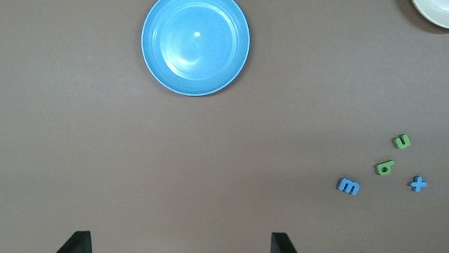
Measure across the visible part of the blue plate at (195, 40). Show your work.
Actual size ≈ 20.1 cm
Opposite edges: (140, 40), (250, 40)
Apparent size = 250 − 140 = 110 px
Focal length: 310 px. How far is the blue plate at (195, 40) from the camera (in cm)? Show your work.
Distance from the camera = focal length × actual size / apparent size = 310 × 20.1 / 110 = 56.6 cm
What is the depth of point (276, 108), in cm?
58.6
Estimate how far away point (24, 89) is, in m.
0.60
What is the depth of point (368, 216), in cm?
60.0
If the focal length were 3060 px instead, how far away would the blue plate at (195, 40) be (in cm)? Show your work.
Distance from the camera = focal length × actual size / apparent size = 3060 × 20.1 / 110 = 559.1 cm
